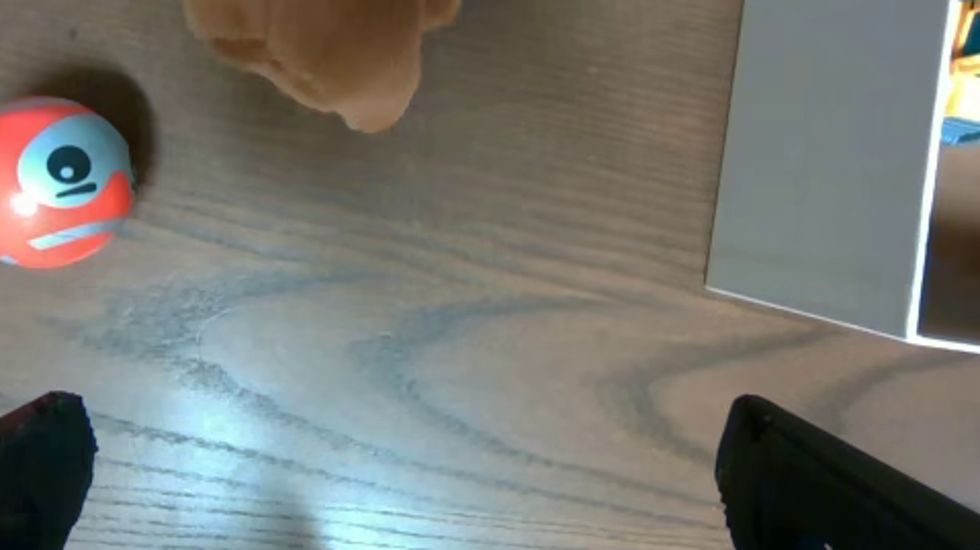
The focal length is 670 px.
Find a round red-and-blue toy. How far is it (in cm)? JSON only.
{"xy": [37, 182], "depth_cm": 20.7}
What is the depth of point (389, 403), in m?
0.28
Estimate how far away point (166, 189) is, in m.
0.27
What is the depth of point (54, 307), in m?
0.26
